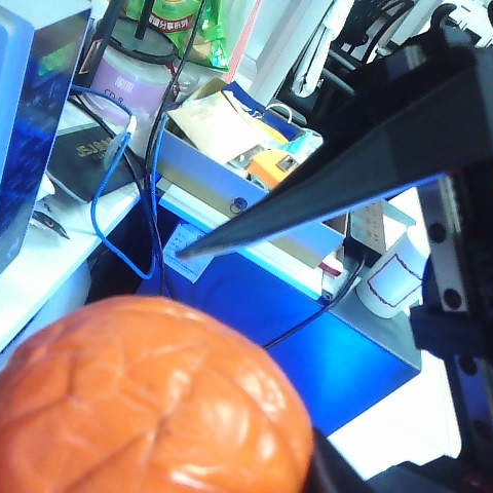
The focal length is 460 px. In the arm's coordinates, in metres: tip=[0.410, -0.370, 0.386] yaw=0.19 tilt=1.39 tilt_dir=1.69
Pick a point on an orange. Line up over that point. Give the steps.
Orange: at (144, 402)
Where the gripper would land: (136, 434)
Gap right in the picture: about -0.004 m
Gap up in the picture: about -0.006 m (as if seen from straight overhead; perspective puts the point's pixel above the landing spot)
Picture right, in the arm's axes = (cos(yaw), sin(yaw)) = (cos(0.19), sin(0.19)) = (0.982, 0.189)
Picture up, in the arm's axes = (-sin(yaw), cos(yaw)) = (-0.189, 0.982)
Move = gap right * picture right + gap up * picture up = -0.004 * (0.982, 0.189) + (-0.006) * (-0.189, 0.982) = (-0.003, -0.007) m
New position = tip + move = (0.410, -0.370) + (-0.003, -0.007) = (0.407, -0.377) m
Length of the move = sqrt((-0.003)^2 + (-0.007)^2) = 0.008 m
Lined up before the move (within 0.02 m)? 0.008 < 0.02, so yes
